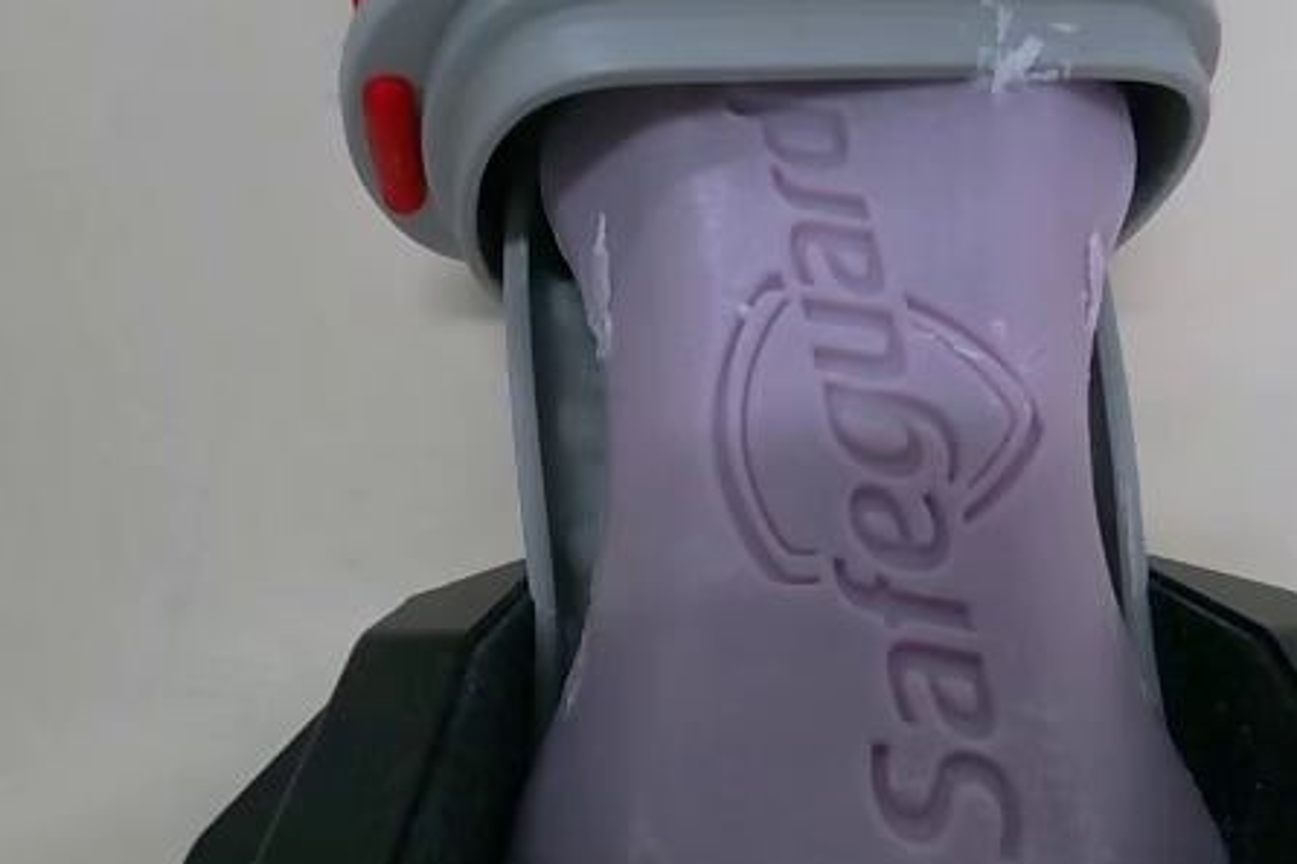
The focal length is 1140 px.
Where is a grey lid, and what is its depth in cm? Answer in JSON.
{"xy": [510, 16], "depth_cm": 8.2}
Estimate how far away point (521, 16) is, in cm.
8.2
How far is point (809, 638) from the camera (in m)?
0.071
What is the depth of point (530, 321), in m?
0.095
